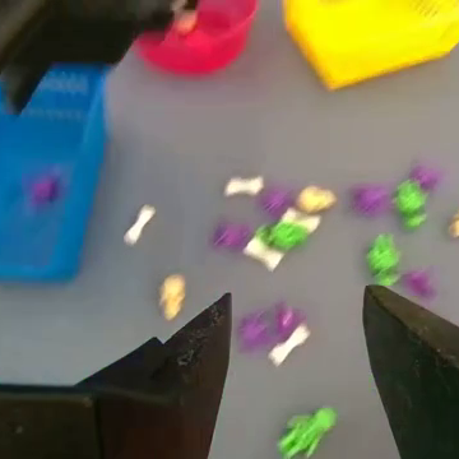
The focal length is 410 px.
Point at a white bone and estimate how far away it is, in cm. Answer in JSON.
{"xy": [284, 348], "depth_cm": 25.5}
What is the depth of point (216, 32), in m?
0.369
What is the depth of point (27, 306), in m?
0.259
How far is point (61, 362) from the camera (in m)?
0.246
